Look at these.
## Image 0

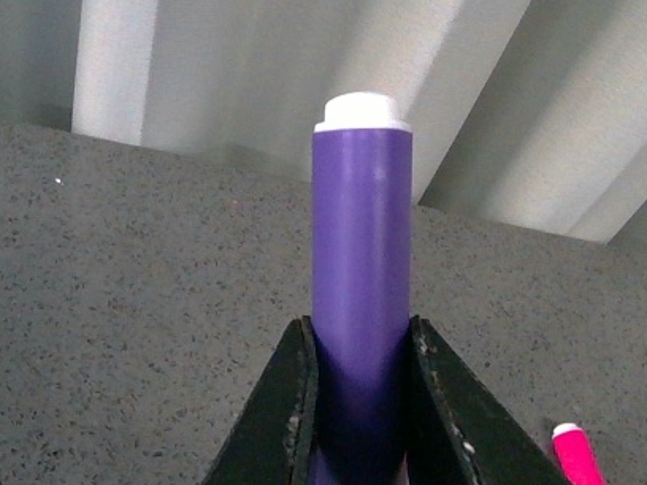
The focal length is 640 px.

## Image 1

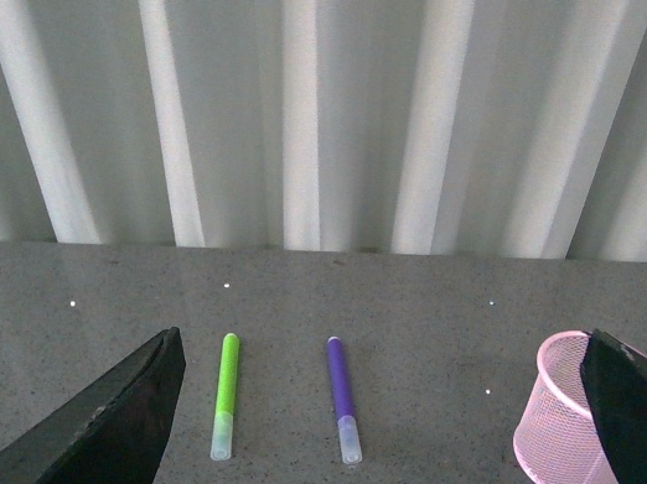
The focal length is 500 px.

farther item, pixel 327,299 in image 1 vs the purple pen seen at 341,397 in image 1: pixel 327,299 in image 1
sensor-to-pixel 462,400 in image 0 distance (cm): 8.0
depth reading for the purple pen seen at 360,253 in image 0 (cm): 8.9
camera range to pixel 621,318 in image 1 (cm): 56.2
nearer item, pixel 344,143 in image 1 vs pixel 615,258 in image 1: pixel 344,143 in image 1
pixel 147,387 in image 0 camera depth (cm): 27.6
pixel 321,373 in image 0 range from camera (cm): 9.1
